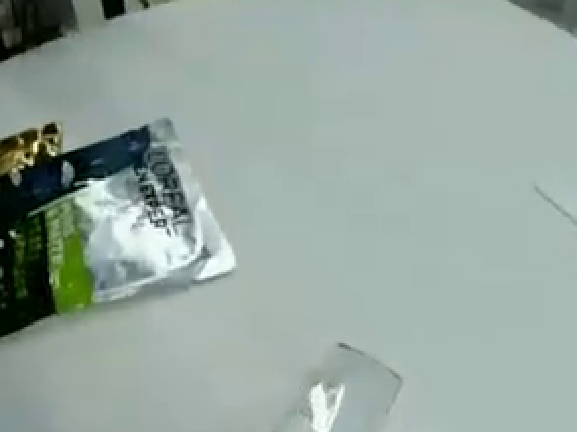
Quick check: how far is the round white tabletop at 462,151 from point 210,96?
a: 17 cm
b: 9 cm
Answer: a: 17 cm
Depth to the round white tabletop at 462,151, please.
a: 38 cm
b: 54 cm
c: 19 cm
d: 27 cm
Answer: d: 27 cm
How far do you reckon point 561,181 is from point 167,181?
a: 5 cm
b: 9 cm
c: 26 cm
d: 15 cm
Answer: c: 26 cm
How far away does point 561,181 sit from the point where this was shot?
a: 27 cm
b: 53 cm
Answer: a: 27 cm
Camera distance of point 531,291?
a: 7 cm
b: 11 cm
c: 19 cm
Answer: c: 19 cm
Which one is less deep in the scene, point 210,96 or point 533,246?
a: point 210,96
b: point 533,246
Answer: b: point 533,246
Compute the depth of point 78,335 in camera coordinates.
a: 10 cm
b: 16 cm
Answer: b: 16 cm
